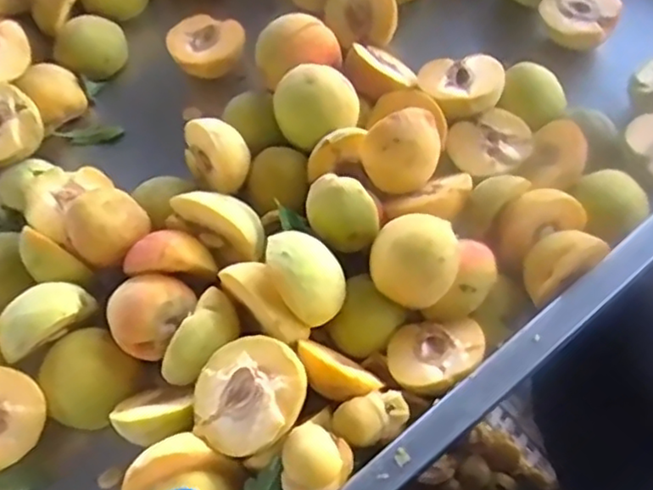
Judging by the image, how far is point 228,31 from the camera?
21.98 inches

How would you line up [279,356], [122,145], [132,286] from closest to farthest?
1. [279,356]
2. [132,286]
3. [122,145]

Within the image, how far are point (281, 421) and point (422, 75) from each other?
0.29 metres

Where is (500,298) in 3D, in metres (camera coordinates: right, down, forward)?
(0.113, 0.035, 0.412)

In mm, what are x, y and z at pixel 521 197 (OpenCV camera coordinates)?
(129, -31, 423)

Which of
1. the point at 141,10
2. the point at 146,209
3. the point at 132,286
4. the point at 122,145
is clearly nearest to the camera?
the point at 132,286

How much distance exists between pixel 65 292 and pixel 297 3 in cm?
30.9

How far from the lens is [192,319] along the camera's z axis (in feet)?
1.33

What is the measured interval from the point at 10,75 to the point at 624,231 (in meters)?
0.47

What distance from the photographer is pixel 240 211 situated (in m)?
0.45

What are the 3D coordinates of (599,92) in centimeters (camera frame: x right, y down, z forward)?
(22.8, -12.7, 53.1)

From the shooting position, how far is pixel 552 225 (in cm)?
42.7

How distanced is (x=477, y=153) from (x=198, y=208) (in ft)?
0.66

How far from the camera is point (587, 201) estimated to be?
0.44m

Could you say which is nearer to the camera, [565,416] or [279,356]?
[279,356]

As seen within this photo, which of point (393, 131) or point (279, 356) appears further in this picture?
point (393, 131)

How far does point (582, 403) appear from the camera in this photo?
45.3 centimetres

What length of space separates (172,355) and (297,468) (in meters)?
0.10

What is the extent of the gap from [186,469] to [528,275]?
233 millimetres

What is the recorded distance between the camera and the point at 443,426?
361 millimetres

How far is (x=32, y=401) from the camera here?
16.61 inches

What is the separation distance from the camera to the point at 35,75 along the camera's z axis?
555 mm

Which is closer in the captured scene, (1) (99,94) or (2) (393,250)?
(2) (393,250)
